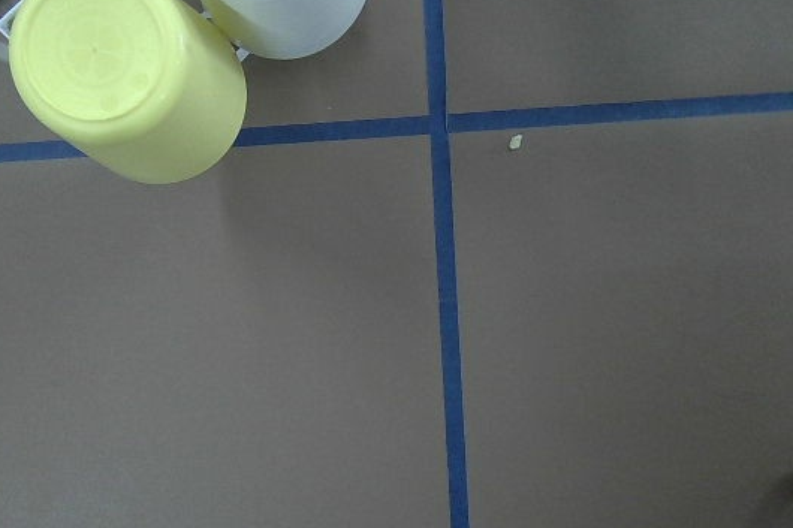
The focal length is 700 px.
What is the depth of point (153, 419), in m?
0.381
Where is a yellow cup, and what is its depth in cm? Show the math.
Location: (120, 66)
Opposite edges: (76, 145), (179, 0)
Apparent size = sqrt((179 - 76)**2 + (145 - 0)**2) = 178 px
Real size ~ 5.7 cm
Depth = focal length * real size / apparent size = 700 * 5.7 / 178 = 22.4 cm
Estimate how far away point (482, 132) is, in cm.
36.5
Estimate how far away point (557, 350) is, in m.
0.368
